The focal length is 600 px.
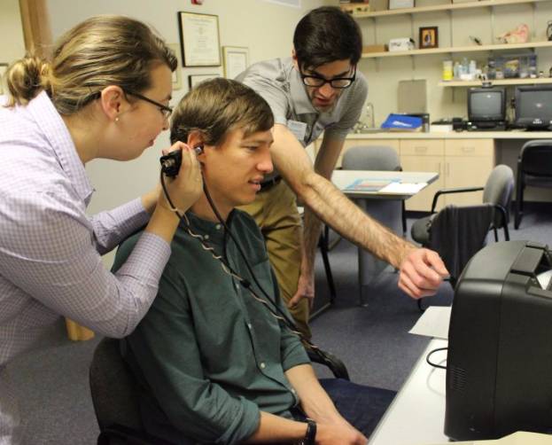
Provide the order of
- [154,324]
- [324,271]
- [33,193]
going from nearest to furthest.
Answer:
1. [33,193]
2. [154,324]
3. [324,271]

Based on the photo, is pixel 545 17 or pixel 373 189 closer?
pixel 373 189

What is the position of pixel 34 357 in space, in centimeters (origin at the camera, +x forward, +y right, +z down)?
(318, -128, 71)

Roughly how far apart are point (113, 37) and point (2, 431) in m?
0.73

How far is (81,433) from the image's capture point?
2.47 metres

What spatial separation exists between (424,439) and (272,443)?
43 cm

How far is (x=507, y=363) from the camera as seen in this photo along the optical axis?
932 mm

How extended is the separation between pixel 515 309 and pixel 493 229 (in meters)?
2.72

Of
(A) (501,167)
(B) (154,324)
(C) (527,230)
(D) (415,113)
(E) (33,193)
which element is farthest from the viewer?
(D) (415,113)

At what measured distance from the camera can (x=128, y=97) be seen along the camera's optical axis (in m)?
1.11

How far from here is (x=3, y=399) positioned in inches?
42.5

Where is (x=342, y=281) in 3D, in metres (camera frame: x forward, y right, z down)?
(4.21, 0.46, 0.41)

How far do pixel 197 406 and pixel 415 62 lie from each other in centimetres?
560

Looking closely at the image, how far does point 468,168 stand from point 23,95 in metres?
4.92

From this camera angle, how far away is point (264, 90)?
2156 mm

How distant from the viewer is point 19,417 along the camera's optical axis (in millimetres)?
1127

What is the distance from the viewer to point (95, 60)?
1079mm

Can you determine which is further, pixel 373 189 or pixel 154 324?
pixel 373 189

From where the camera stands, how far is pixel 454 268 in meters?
3.16

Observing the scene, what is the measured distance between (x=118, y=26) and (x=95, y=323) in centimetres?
55

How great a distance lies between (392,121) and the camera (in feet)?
19.3

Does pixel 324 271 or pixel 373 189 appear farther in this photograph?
pixel 324 271

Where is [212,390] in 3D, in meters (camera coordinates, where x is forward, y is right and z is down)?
(1.30, -0.14, 0.36)
